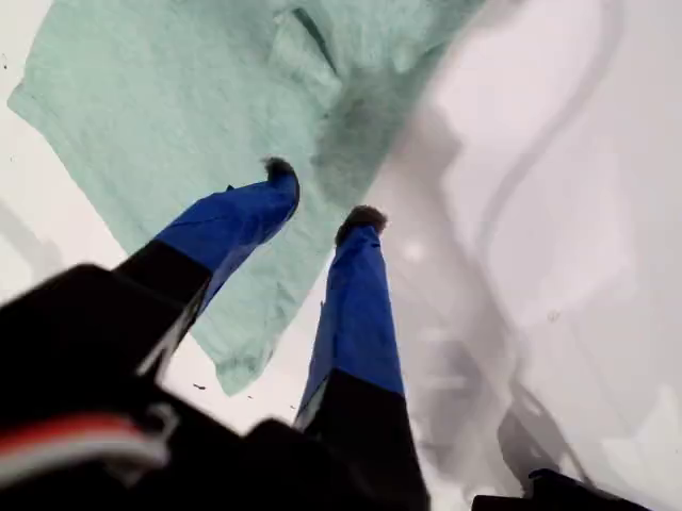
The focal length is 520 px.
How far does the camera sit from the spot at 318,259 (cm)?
Approximately 32.1cm
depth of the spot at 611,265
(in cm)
Approximately 25.5cm
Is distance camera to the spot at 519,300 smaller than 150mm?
No
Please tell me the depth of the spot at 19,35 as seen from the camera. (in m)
Approximately 0.340m
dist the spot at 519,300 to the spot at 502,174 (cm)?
Approximately 6.9cm
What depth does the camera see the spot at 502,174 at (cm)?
Approximately 26.1cm
